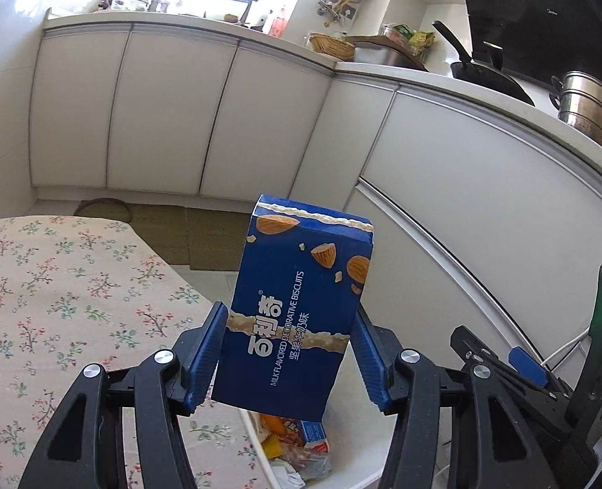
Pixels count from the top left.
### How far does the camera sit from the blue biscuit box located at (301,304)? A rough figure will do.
I'd estimate 0.11m.

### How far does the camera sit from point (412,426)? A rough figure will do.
I'd estimate 0.05m.

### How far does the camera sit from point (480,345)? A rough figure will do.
I'd estimate 0.13m.

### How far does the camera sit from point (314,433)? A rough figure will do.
I'd estimate 0.37m.

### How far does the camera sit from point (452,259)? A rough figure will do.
I'd estimate 0.49m.

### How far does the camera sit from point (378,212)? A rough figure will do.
I'd estimate 0.69m.

